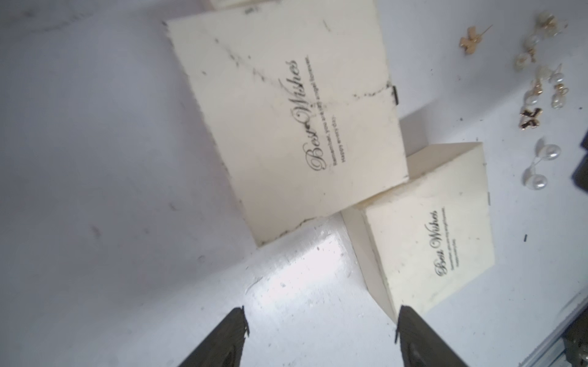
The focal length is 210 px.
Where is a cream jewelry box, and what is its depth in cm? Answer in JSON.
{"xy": [284, 64], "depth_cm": 8.5}
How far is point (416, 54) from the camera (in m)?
0.136
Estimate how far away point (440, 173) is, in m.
0.115
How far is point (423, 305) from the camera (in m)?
0.128
